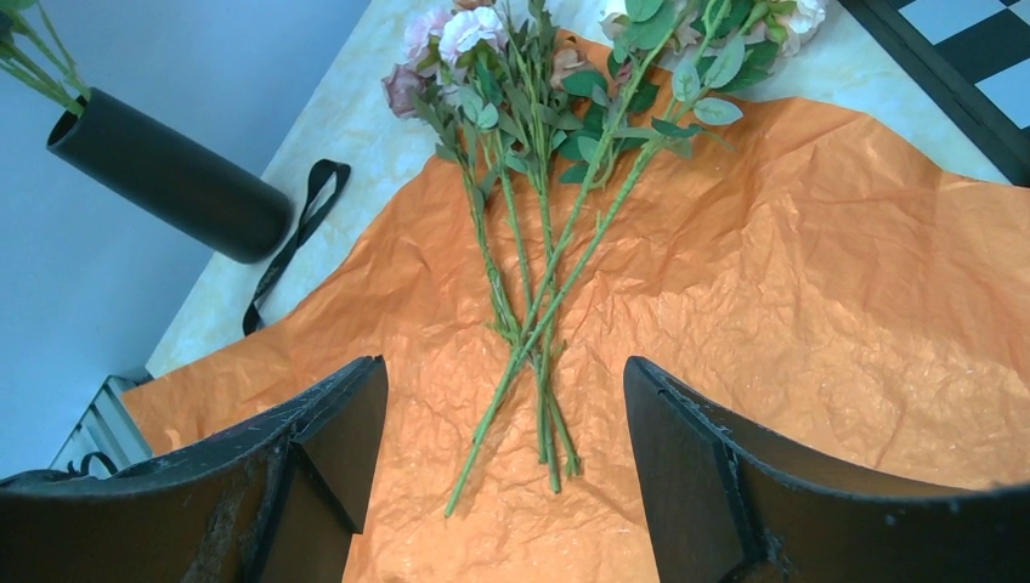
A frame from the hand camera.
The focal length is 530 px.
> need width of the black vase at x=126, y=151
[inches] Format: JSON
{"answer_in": 3.3}
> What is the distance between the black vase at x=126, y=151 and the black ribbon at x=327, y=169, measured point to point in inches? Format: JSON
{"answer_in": 7.4}
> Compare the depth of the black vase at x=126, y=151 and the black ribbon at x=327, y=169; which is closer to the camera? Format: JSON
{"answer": "black vase"}
